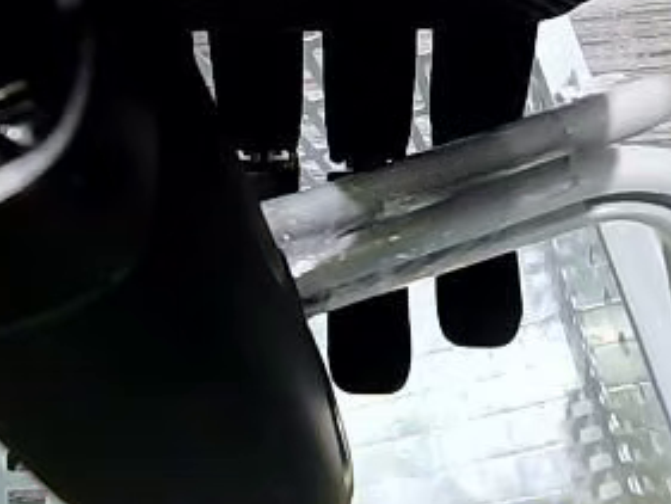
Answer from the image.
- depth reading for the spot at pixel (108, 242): 6.1 cm
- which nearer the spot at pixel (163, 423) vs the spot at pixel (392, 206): the spot at pixel (163, 423)
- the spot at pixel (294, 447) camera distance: 8.9 cm
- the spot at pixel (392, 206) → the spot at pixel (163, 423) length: 4.6 cm
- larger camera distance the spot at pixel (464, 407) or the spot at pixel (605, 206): the spot at pixel (464, 407)
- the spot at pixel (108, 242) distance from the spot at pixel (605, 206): 8.3 cm
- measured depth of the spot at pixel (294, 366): 8.4 cm
